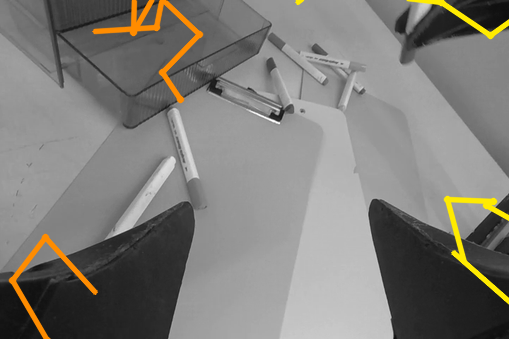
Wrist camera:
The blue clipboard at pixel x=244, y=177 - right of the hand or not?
no
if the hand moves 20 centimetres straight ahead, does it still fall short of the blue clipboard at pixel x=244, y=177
no
